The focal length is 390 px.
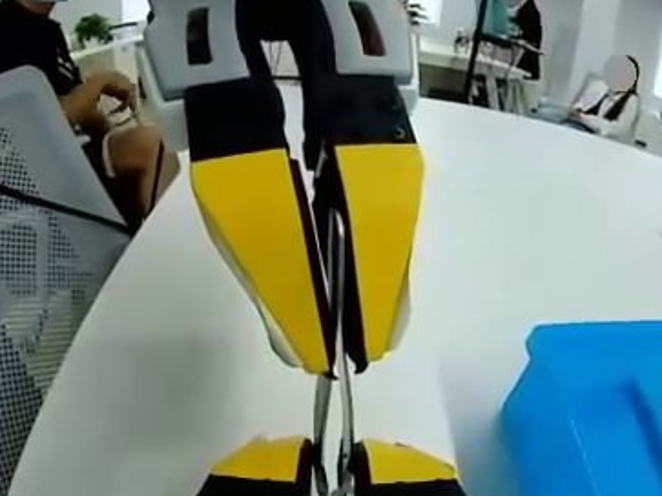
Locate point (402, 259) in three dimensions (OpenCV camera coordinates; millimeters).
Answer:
(15, 2, 79)

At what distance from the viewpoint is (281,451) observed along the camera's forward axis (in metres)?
0.092

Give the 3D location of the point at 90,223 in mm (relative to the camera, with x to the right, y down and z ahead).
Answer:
(-180, -21, 249)

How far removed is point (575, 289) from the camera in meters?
0.256

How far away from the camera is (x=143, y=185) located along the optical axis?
0.737 meters

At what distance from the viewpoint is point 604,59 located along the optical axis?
2927mm

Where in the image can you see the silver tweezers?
(345, 409)

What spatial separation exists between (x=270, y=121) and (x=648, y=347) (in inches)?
8.61

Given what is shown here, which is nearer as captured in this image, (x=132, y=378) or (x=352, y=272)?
(x=352, y=272)

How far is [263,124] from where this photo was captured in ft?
0.265

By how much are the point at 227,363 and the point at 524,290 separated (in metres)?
0.204

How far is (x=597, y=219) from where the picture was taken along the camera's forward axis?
362mm

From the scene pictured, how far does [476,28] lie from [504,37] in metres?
0.145

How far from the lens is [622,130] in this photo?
1.840 m

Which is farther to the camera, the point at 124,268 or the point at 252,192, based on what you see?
the point at 124,268

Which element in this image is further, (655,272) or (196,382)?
(655,272)

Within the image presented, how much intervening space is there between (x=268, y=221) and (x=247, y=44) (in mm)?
51

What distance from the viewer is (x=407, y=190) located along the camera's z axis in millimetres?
83
